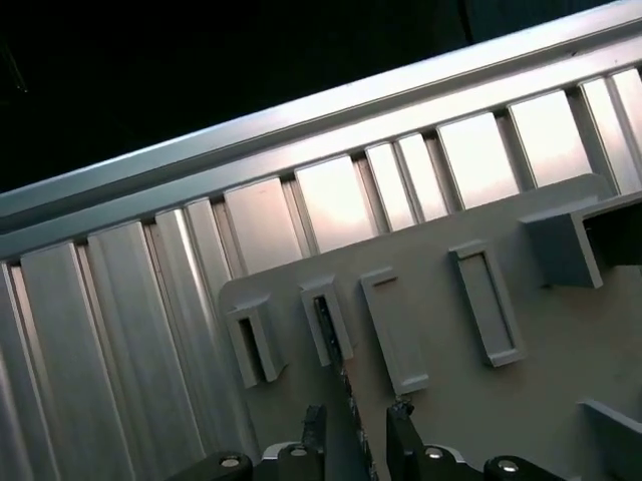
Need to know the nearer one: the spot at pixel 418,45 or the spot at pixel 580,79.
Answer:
The spot at pixel 580,79
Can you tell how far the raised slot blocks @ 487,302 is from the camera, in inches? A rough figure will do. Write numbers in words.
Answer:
Seven inches
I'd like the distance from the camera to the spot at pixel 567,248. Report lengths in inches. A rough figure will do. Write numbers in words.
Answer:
Seven inches
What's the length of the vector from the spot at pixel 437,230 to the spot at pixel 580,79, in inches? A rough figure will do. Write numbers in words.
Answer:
Four inches
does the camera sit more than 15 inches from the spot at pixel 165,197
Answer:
No
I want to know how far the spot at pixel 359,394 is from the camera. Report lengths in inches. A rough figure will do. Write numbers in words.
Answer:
Eight inches
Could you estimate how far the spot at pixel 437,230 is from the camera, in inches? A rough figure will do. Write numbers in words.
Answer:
Eight inches
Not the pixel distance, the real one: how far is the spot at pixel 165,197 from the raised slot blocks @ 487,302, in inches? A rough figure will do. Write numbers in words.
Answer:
Seven inches
